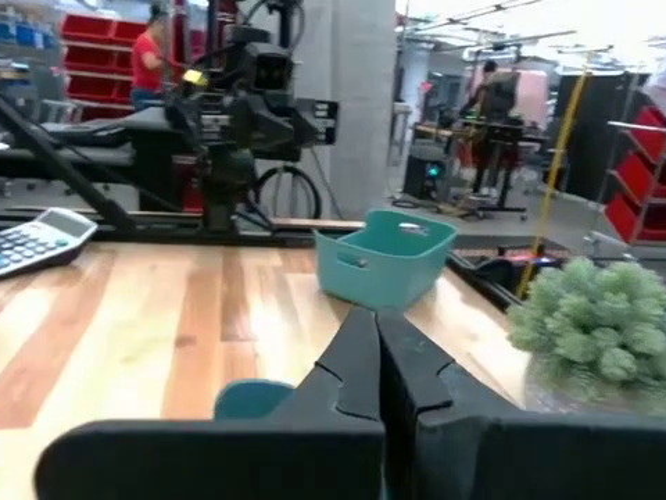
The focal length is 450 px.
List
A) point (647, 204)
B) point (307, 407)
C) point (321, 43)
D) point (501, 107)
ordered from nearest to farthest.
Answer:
point (307, 407)
point (321, 43)
point (647, 204)
point (501, 107)

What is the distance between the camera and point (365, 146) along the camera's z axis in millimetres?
2443

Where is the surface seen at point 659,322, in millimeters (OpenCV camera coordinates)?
(229, 51, 318)

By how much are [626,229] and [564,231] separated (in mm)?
584

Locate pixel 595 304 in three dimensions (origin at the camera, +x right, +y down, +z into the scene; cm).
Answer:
(19.5, 4.1, 33.7)

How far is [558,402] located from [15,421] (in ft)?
1.32

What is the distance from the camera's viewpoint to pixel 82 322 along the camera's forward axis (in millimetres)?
451

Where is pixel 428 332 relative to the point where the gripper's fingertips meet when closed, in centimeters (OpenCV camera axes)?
(10.1, 7.5, 40.8)

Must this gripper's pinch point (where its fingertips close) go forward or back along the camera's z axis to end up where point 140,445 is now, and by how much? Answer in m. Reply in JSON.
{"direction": "back", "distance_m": 0.075}

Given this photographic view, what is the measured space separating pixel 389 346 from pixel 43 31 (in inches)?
237.30

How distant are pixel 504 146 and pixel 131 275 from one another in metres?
4.73

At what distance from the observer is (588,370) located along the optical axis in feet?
1.03

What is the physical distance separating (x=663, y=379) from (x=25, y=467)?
37.0 centimetres

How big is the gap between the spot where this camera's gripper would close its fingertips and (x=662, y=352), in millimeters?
286

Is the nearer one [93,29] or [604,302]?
[604,302]

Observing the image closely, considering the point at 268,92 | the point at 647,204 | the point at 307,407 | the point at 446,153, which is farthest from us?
the point at 446,153

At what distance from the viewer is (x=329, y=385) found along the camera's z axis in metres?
0.07

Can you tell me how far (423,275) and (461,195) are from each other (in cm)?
455.5

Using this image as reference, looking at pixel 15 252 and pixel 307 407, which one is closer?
pixel 307 407

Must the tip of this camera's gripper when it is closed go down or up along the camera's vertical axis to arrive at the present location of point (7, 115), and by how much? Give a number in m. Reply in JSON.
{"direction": "up", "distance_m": 0.202}

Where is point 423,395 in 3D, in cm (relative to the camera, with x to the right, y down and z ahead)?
(1.3, 2.1, 6.6)

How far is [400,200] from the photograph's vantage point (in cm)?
476.7

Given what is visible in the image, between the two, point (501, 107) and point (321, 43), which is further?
point (501, 107)

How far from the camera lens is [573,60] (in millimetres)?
4993

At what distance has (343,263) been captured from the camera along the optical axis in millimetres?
544

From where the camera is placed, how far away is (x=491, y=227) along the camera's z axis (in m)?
4.27

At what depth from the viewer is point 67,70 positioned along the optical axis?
15.961 feet
